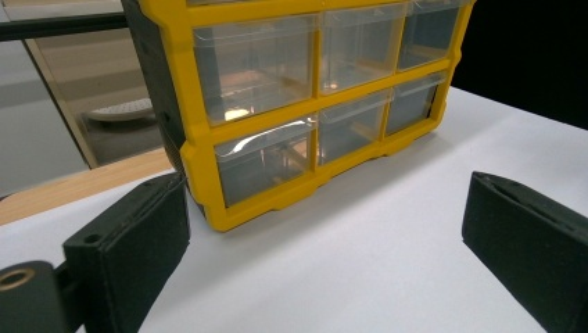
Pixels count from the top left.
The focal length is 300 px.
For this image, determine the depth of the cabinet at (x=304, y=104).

30.0 centimetres

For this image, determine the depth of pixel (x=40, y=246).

30.5 centimetres

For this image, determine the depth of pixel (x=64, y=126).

109.4 centimetres

